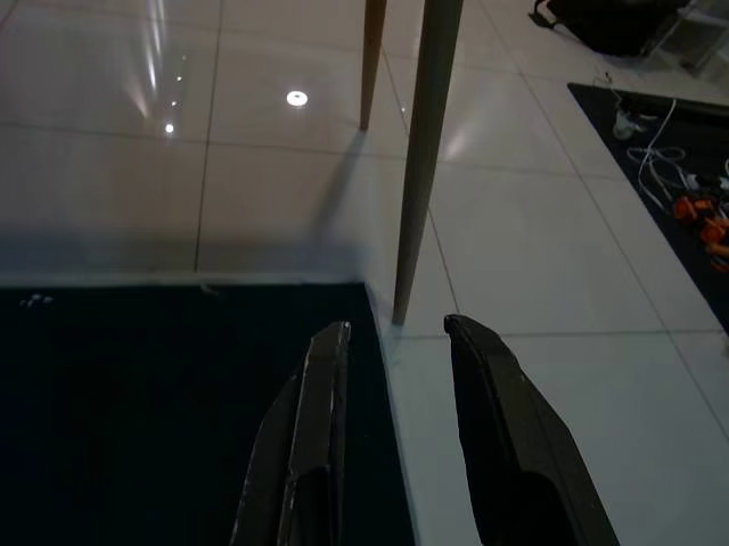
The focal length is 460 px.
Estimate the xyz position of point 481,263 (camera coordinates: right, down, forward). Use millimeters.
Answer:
(275, -12, 1086)

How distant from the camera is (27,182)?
964 millimetres

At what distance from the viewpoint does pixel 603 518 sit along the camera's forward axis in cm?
6.2

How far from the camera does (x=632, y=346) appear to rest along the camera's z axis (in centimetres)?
104.1

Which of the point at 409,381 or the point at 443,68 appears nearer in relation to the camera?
the point at 443,68

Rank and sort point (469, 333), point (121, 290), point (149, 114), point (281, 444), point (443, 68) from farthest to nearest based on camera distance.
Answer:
point (149, 114) → point (121, 290) → point (443, 68) → point (469, 333) → point (281, 444)

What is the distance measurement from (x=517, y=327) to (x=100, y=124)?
107.3cm

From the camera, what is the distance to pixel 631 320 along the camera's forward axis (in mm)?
1085

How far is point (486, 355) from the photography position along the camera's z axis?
87mm

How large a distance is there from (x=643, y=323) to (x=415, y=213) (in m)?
0.707

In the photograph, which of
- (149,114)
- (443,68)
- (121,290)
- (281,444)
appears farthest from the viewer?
(149,114)

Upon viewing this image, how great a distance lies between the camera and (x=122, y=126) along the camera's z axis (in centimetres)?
110.9

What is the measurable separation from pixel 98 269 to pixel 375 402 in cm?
58.4

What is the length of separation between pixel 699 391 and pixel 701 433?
0.329 ft

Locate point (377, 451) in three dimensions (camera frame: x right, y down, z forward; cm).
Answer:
(2.3, 31.1, 78.6)

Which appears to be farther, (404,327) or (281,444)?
(404,327)

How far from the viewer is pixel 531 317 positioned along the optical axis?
1.026 meters

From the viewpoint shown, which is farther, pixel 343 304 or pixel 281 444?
pixel 343 304

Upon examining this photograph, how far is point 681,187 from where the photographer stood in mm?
1459

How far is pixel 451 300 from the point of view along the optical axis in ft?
3.298

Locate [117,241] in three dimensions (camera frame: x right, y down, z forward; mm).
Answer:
(-495, -54, 930)

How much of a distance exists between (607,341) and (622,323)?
0.078 metres

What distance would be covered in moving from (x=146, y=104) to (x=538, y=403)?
1.314m
